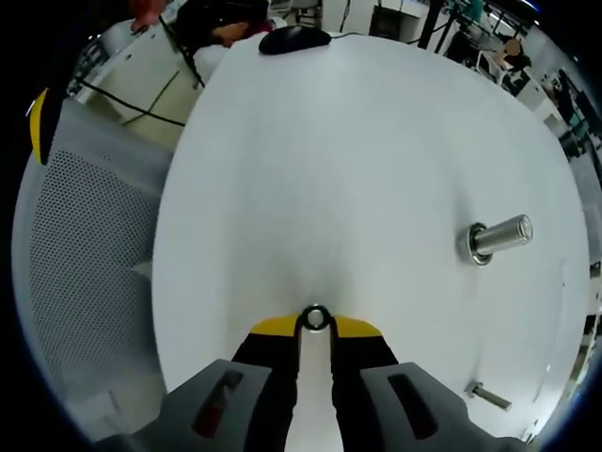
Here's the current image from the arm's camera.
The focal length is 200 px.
Prompt: If I'm looking through this camera, how far away is the small steel washer at pixel (315, 317)? Tell me briefly.
Response: It's about 12.2 centimeters away.

Prompt: If I'm looking through this camera, how far away is point (298, 399)? Tell me briefly.
Response: It's about 10.7 centimeters away.

Prompt: If I'm looking through this camera, how far away is point (286, 321)? Tell me briefly.
Response: It's about 9.6 centimeters away.

Prompt: If I'm looking through this camera, how far away is point (386, 101)? Tell me briefly.
Response: It's about 16.8 centimeters away.

Prompt: If I'm looking through this camera, how far away is point (349, 99)? Tell me briefly.
Response: It's about 16.8 centimeters away.

Prompt: If I'm looking through this camera, how far away is point (303, 339)? Tell me briefly.
Response: It's about 11.9 centimeters away.

Prompt: ok so point (425, 295) and point (201, 203), which one is further away from the camera in this shot
Tell me briefly.
Response: Point (201, 203) lies farther out.

Prompt: Measure how far point (386, 101) and the small steel washer at pixel (315, 317) are from each other. Tell me briefly.
Response: approx 21.4 centimeters

